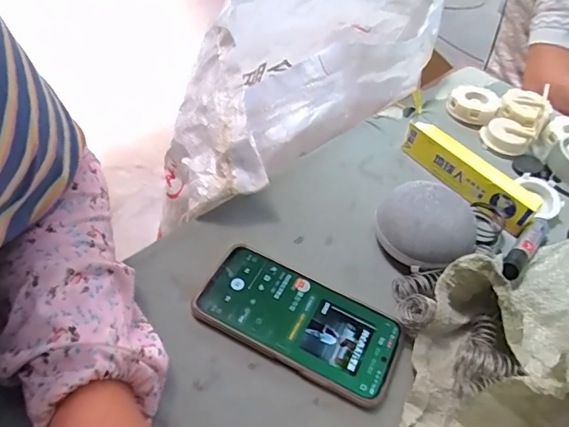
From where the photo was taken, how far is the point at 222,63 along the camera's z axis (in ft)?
1.493

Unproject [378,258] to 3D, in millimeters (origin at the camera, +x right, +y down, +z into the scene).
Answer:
(89, 43, 441)

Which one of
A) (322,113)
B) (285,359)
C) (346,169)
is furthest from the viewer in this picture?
(322,113)

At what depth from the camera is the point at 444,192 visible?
17.42 inches

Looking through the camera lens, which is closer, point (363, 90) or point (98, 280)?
point (98, 280)

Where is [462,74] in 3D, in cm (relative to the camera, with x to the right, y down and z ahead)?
(26.1, -20.4, 67.5)

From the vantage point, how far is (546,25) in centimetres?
85.4

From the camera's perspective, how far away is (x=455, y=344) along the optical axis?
39.2 centimetres

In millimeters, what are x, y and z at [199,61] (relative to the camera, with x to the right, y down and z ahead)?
(-89, -159, 490)

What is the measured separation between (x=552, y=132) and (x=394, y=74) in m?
0.212

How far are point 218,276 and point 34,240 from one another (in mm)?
142

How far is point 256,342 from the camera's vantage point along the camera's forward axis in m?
0.366

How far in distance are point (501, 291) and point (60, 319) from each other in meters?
0.316

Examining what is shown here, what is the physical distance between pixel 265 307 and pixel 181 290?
0.244 feet

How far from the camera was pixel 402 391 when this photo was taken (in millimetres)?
361

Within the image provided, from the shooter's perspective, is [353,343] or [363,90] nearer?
[353,343]

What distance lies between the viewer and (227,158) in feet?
1.407

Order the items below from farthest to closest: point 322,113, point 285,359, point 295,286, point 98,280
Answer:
point 322,113, point 295,286, point 285,359, point 98,280

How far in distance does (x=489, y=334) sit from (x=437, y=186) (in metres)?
0.143

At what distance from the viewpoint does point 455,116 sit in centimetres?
60.6

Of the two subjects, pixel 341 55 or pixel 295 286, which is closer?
pixel 295 286

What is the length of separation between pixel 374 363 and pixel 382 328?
3.2 cm

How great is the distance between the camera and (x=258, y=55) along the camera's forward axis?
0.643 metres
